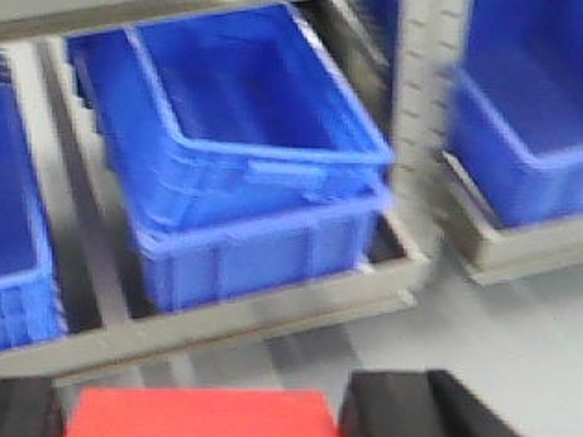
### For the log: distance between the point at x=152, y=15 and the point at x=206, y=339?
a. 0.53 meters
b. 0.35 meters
a

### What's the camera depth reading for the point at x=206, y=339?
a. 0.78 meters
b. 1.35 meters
b

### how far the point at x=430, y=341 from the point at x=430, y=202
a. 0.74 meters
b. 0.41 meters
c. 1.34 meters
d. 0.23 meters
d

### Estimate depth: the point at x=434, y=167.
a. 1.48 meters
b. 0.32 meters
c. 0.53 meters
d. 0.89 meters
a

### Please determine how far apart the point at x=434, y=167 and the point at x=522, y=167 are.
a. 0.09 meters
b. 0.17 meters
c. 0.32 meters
b

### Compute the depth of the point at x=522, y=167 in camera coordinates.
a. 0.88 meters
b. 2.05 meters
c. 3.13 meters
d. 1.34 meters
d

